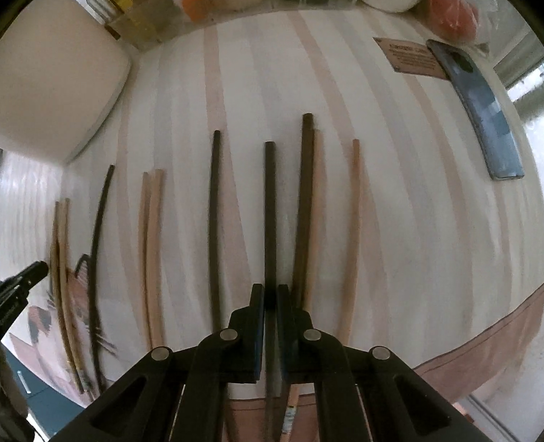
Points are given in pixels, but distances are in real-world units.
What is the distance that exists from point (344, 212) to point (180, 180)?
0.10 m

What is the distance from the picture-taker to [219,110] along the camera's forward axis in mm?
131

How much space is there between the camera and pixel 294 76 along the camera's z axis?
0.13 m

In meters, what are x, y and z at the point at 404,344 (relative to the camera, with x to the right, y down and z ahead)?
(0.090, 0.082, 0.113)

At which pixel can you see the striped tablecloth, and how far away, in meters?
(415, 224), 0.120 meters

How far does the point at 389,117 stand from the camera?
12.6 cm

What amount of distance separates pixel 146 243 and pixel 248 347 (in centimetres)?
10.2

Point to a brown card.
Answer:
[412, 58]

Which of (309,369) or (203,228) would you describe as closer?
(309,369)

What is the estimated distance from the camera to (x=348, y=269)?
0.398 feet

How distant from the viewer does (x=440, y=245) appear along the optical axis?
118 millimetres

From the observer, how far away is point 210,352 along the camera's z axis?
60 millimetres

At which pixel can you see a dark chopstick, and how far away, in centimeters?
[270, 213], 12.8 centimeters

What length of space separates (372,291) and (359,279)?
1.2 centimetres

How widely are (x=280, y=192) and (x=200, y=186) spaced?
0.05 meters

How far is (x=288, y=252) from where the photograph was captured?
12.6 cm

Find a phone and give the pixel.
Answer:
(484, 116)

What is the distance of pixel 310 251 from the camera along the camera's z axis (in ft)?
0.40

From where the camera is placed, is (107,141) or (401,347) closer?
(401,347)

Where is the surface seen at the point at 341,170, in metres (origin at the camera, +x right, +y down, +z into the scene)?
(0.041, -0.031, 0.127)

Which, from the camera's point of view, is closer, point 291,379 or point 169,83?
point 291,379
